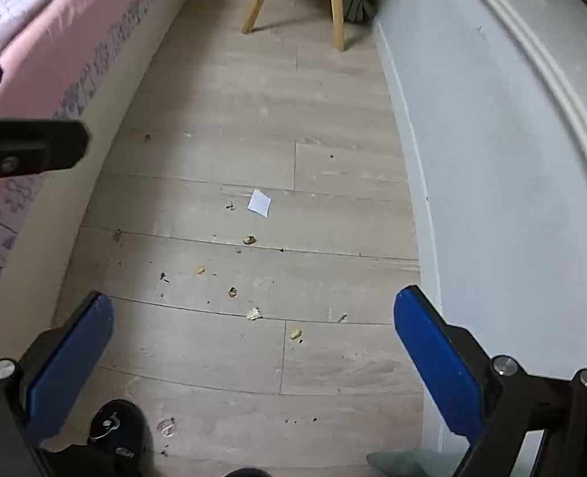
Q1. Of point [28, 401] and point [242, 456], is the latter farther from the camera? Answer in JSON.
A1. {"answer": true}

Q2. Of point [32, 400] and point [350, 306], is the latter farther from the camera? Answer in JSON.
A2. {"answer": true}

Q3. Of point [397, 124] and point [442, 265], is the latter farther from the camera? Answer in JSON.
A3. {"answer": false}

